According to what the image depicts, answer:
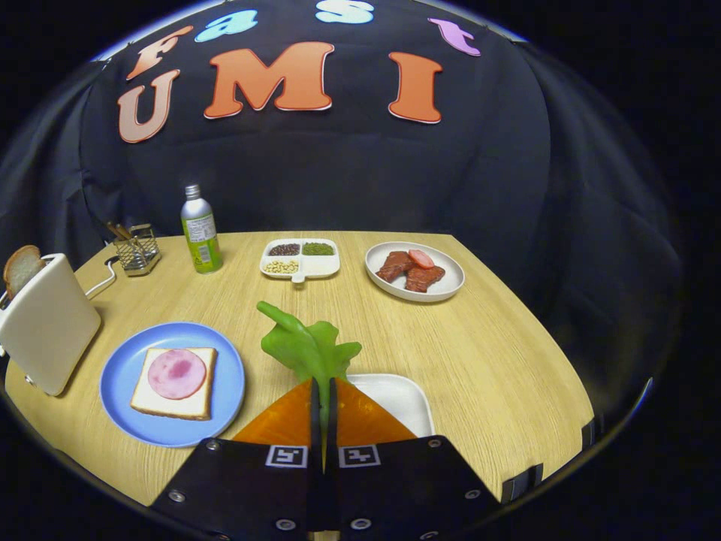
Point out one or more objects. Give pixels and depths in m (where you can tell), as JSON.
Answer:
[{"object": "cream toaster", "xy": [48, 327]}, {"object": "white tray", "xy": [402, 398], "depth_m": 0.239}, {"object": "green leafy lettuce", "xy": [307, 347], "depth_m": 0.160}, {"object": "round blue plate", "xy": [123, 391]}]

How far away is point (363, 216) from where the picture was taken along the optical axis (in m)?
0.722

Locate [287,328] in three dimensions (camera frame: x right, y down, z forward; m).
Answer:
(-0.053, 0.049, 0.170)

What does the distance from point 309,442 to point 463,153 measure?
80.3 cm

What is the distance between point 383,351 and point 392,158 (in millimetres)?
577

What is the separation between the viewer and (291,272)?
44.0 cm

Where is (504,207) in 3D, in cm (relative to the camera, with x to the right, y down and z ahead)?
(49.2, -24.2, 70.4)

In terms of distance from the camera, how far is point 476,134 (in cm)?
57.8

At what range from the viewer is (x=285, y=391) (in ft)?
0.801

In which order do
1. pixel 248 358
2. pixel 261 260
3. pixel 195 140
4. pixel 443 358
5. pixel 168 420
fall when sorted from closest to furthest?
pixel 168 420, pixel 248 358, pixel 443 358, pixel 261 260, pixel 195 140

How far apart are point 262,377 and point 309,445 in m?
0.224

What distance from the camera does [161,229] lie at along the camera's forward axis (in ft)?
2.215

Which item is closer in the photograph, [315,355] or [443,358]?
[315,355]

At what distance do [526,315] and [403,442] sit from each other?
1.525 ft

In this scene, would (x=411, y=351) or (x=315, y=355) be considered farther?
(x=411, y=351)

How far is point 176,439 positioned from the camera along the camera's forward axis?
134 mm

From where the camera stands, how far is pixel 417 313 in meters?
0.393

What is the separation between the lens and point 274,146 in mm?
567
